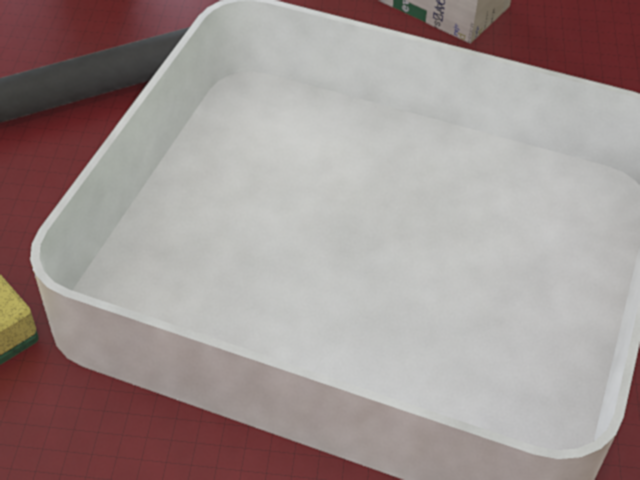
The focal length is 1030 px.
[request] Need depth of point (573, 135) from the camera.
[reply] Looks like 0.595 m.
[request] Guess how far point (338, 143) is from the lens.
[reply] It's roughly 0.609 m from the lens.
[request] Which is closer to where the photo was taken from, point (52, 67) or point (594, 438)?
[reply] Point (594, 438) is nearer the lens.
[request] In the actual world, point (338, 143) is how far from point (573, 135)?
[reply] Around 0.136 m.
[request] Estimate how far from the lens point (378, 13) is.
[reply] Roughly 0.696 m from the viewpoint.
